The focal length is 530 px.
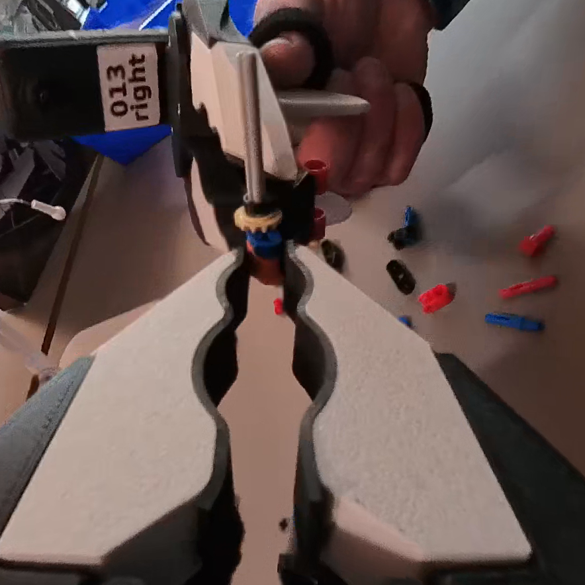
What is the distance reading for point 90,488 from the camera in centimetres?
6.9

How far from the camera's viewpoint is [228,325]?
0.102m

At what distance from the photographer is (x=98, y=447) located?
0.075 metres

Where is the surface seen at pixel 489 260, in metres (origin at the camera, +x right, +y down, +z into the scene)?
(0.093, -0.015, 0.262)

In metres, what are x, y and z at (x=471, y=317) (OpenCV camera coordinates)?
(0.082, 0.013, 0.254)

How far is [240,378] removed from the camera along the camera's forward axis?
0.334 metres

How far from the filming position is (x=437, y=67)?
0.350 metres

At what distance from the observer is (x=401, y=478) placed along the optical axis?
0.238 feet

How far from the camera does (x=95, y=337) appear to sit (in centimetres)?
47.7

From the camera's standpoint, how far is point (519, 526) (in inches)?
2.64

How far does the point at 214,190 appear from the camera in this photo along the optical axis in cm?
20.8
